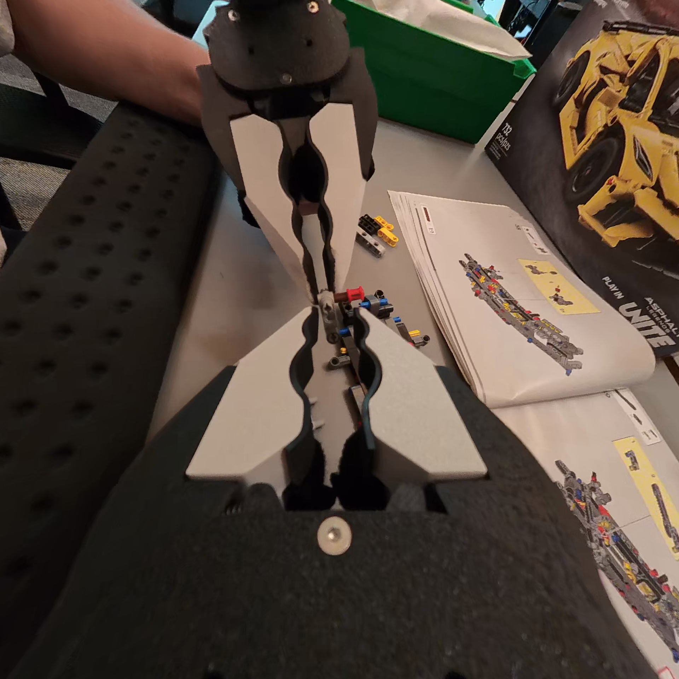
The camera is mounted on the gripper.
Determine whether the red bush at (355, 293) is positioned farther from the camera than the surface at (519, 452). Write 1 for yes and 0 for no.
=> 1
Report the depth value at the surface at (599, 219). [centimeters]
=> 33.3cm
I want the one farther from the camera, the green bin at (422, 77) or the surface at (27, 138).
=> the green bin at (422, 77)
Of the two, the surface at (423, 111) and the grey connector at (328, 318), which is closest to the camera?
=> the grey connector at (328, 318)
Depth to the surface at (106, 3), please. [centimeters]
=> 22.9cm
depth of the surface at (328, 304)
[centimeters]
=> 14.0cm
